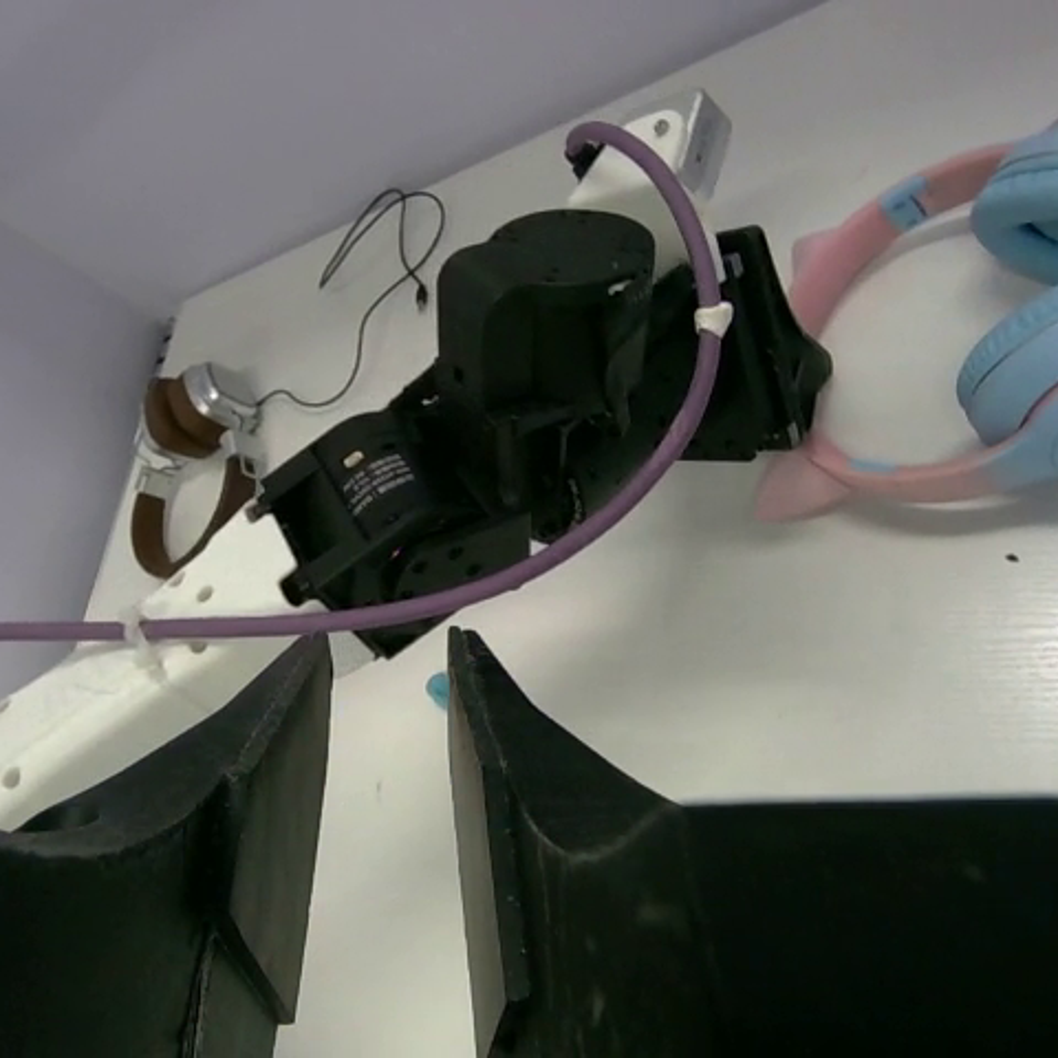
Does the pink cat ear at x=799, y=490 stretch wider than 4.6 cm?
No
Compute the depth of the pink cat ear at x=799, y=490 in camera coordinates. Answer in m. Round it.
0.43 m
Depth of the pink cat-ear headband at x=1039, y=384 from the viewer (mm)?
320 mm
